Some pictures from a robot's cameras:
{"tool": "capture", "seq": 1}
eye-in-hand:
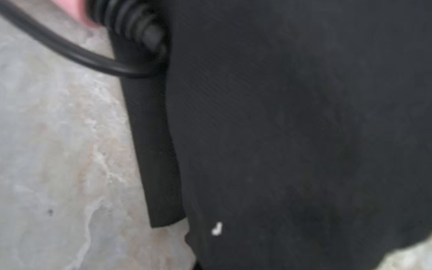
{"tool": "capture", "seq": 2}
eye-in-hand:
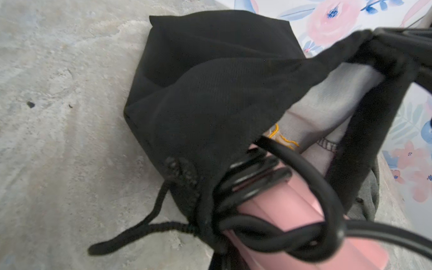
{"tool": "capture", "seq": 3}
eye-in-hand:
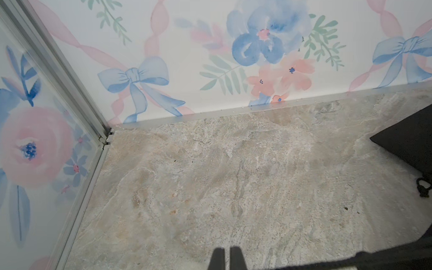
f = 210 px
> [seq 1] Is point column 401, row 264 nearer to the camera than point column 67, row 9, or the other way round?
Point column 67, row 9.
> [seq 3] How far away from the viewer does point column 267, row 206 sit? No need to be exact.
Approx. 13 in.
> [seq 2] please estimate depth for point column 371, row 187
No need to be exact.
Approx. 11 in.
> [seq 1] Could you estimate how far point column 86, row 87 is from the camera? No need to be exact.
Approx. 4 in.
